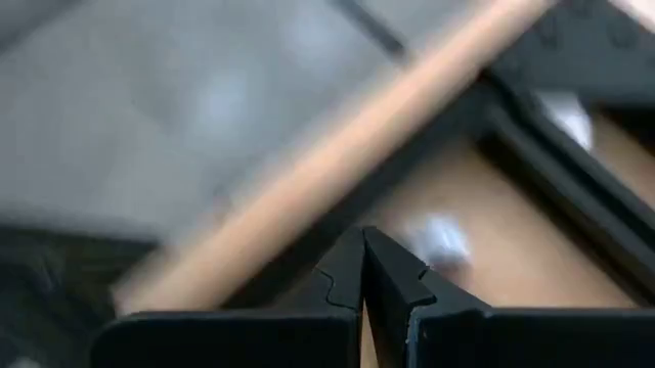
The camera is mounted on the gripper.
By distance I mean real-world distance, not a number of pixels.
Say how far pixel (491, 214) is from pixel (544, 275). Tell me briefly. That's roughly 0.030m.
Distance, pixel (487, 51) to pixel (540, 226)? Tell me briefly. That's roughly 0.069m.
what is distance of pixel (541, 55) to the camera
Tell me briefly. Estimated at 0.118m.
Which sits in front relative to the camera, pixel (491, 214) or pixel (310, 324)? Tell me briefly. Looks like pixel (310, 324).
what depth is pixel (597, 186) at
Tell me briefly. It's 0.117m away.
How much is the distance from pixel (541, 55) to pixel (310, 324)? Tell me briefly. Somewhere around 0.129m.
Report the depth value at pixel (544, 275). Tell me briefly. It's 0.124m away.
